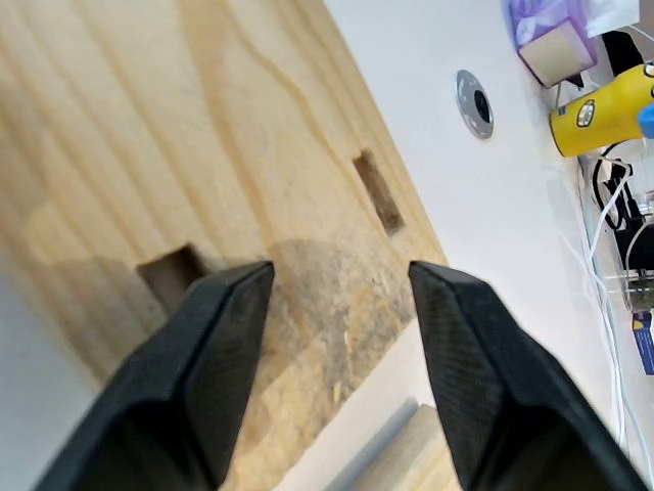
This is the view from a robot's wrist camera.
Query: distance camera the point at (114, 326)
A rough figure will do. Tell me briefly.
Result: Roughly 75 mm.
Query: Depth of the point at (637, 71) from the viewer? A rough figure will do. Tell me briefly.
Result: Looks like 346 mm.
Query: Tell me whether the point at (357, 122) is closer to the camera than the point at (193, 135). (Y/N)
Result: N.
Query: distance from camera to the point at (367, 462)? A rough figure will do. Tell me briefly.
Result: Maybe 121 mm.
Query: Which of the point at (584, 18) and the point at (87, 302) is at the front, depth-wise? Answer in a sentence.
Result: The closer one is the point at (87, 302).
